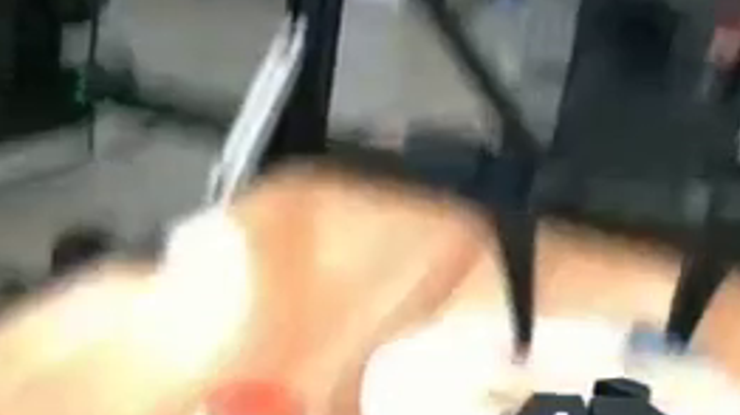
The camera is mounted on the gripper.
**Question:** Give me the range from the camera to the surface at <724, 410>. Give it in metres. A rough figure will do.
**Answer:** 0.43 metres

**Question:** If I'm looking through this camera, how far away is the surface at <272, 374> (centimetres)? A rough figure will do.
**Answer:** 44 centimetres

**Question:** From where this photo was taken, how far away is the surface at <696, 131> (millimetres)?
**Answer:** 316 millimetres

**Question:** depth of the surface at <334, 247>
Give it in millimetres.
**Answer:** 605 millimetres

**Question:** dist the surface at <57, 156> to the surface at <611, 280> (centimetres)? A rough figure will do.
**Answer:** 302 centimetres

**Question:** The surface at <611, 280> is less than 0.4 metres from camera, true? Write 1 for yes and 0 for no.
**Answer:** 0

